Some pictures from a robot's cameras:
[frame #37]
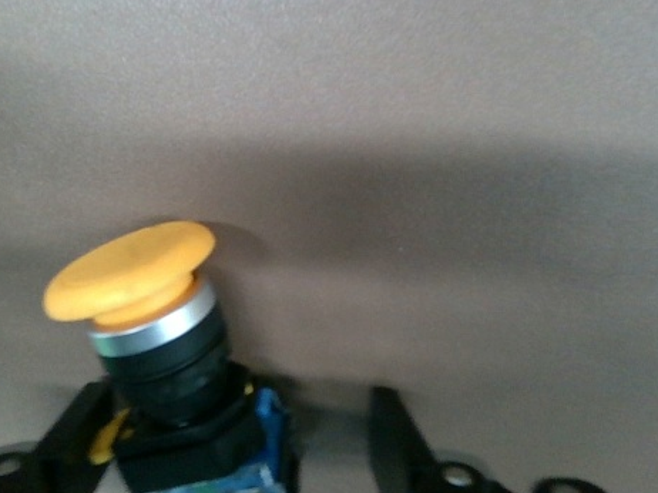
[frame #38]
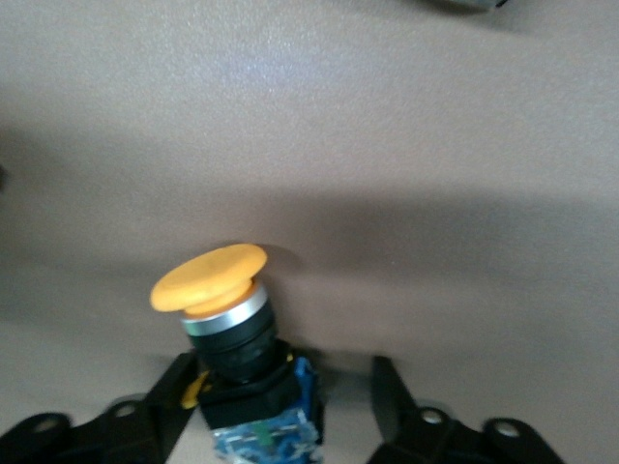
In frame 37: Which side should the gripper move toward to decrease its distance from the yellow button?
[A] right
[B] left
[B] left
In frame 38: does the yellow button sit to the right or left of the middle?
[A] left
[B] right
[A] left
